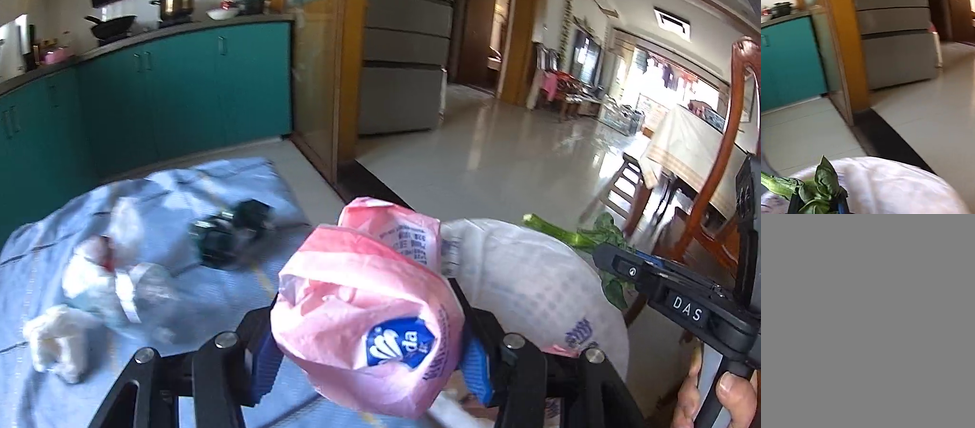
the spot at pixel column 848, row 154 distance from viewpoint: 1.1 m
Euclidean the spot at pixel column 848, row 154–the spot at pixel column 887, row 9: 1.2 m
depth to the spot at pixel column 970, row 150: 1.1 m
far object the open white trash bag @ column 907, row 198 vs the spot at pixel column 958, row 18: the spot at pixel column 958, row 18
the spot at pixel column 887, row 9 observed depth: 1.6 m
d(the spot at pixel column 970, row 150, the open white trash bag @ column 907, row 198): 0.9 m
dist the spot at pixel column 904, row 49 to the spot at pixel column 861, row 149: 1.1 m
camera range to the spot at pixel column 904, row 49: 1.8 m
